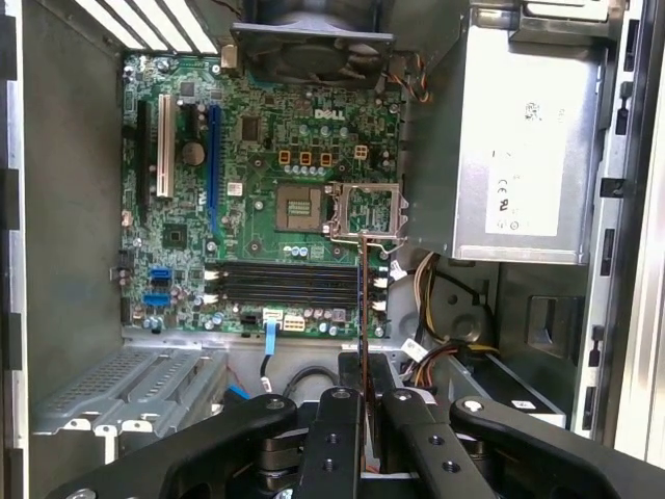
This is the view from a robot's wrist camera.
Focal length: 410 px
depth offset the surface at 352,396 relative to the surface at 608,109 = -10.7 centimetres
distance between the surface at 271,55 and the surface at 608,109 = 20.0 centimetres
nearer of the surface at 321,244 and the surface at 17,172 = The surface at 17,172
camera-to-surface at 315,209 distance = 36.9 centimetres
